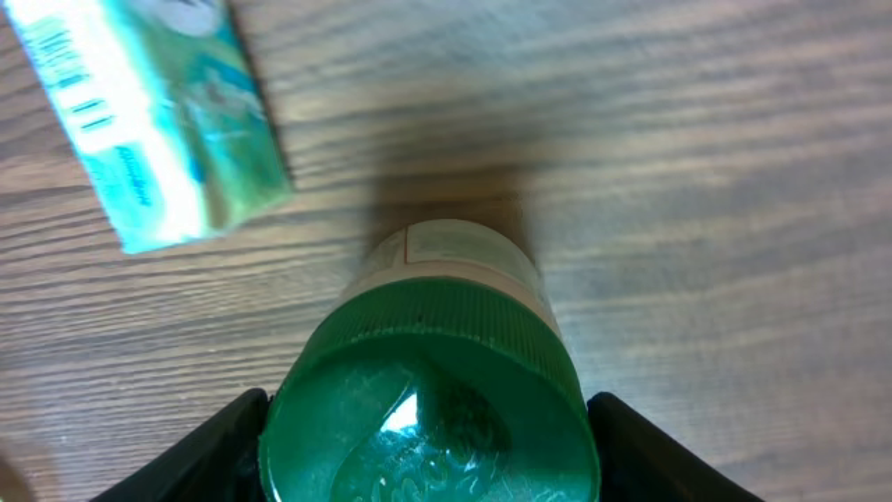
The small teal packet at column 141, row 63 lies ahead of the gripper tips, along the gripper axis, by 39 mm.
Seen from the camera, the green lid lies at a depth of 77 mm.
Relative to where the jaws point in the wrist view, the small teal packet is 67 mm up.
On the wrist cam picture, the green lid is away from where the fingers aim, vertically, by 14 mm up.
